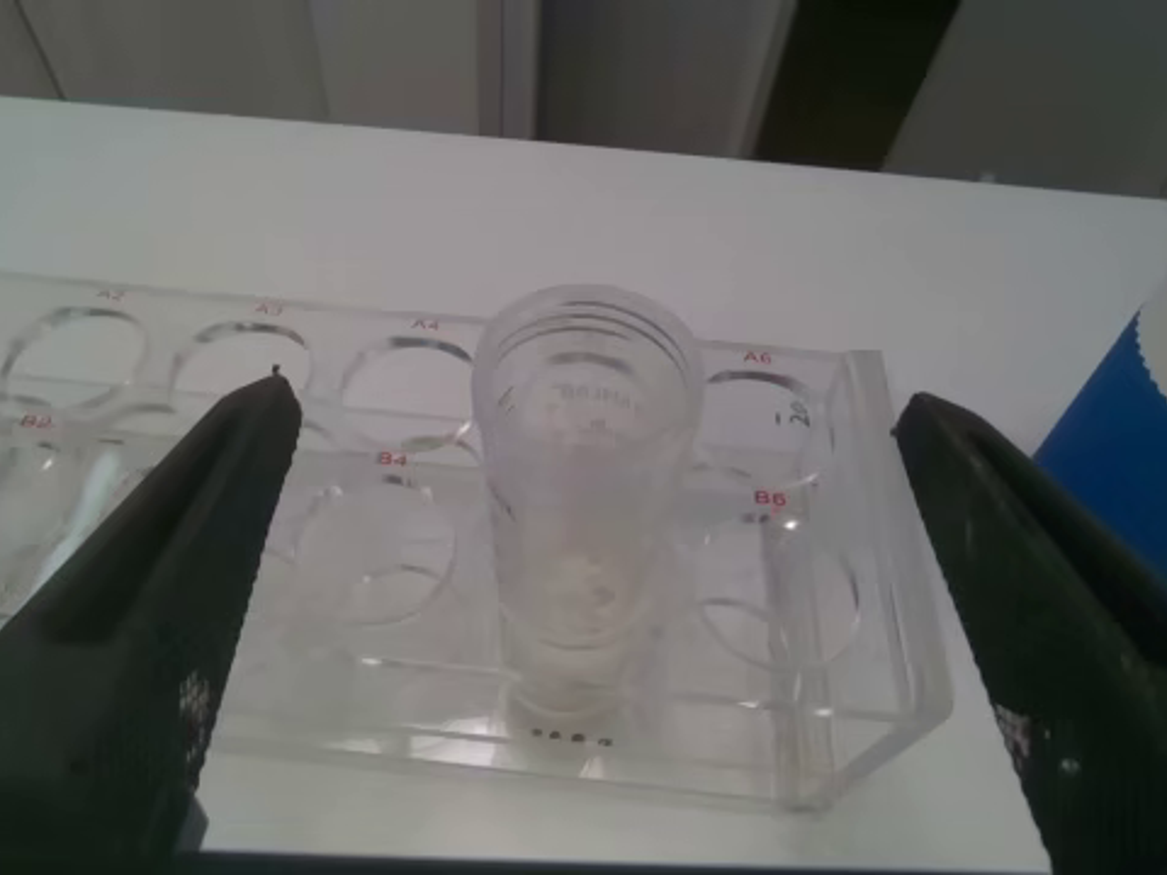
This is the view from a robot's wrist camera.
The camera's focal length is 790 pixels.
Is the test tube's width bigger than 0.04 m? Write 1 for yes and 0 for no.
0
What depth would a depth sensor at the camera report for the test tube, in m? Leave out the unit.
0.11
